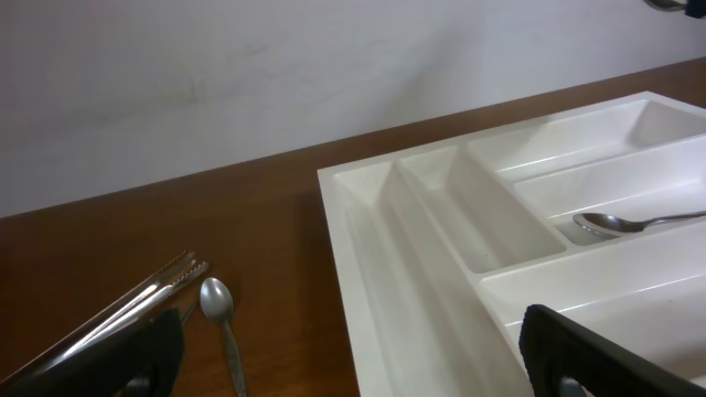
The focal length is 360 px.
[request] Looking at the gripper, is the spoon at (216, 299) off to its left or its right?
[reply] Left!
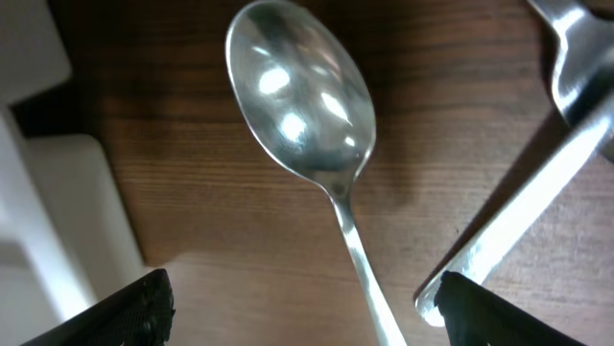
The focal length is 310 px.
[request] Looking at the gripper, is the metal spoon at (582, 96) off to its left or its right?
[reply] Right!
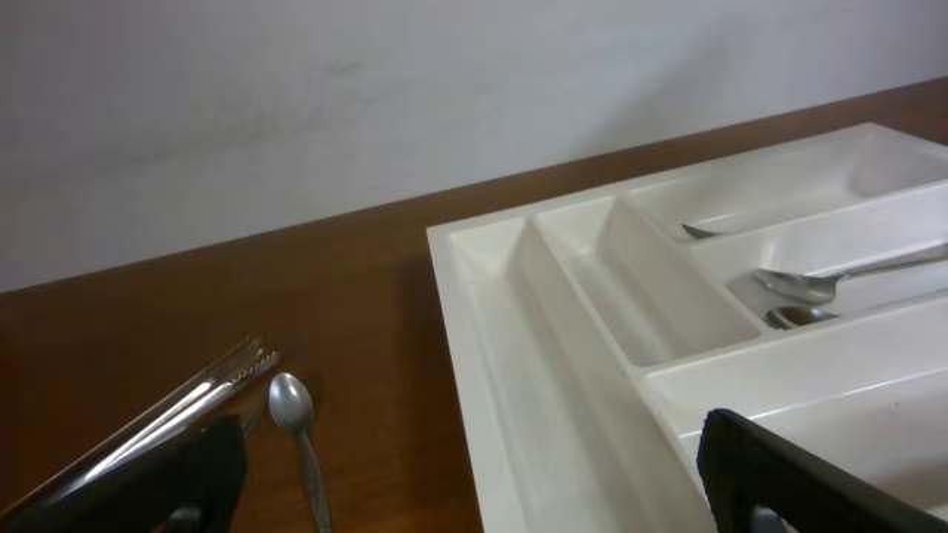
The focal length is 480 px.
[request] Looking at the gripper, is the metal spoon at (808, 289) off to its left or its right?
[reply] Right!
